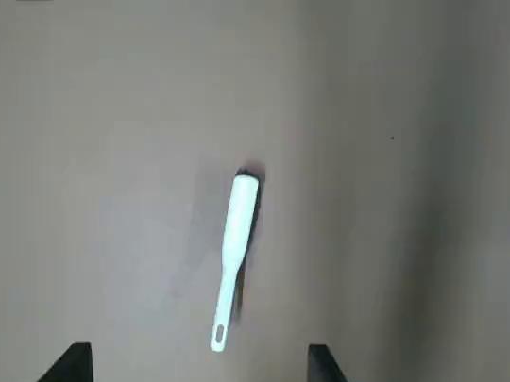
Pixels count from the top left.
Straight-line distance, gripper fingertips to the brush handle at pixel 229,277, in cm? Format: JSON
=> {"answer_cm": 42.8}
